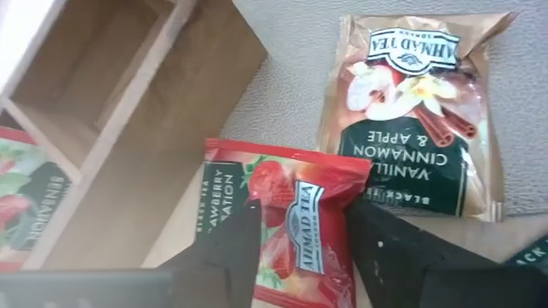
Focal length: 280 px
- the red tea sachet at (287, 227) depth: 0.094 m
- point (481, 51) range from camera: 0.090 m
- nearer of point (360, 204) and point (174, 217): point (360, 204)
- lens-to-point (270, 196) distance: 0.097 m
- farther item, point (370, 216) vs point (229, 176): point (229, 176)
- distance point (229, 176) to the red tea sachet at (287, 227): 0.030 m
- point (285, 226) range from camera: 0.094 m
